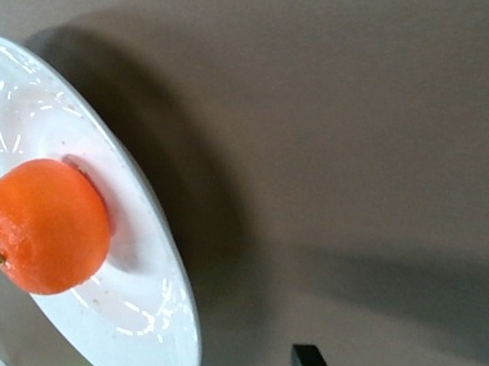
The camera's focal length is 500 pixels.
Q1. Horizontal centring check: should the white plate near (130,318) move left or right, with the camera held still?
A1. right

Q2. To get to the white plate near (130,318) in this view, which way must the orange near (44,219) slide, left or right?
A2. right

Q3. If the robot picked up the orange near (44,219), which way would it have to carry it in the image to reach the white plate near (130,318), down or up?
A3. down

